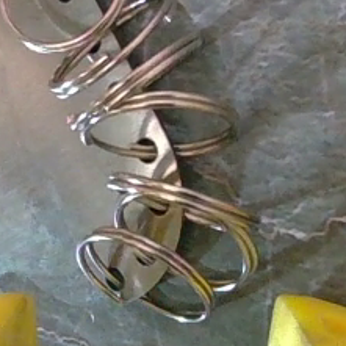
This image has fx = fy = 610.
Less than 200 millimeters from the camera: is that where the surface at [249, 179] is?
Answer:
Yes.
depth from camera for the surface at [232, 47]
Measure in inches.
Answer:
4 inches.
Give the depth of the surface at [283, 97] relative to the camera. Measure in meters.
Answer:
0.09 meters.
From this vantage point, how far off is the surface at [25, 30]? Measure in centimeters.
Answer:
11 centimeters.
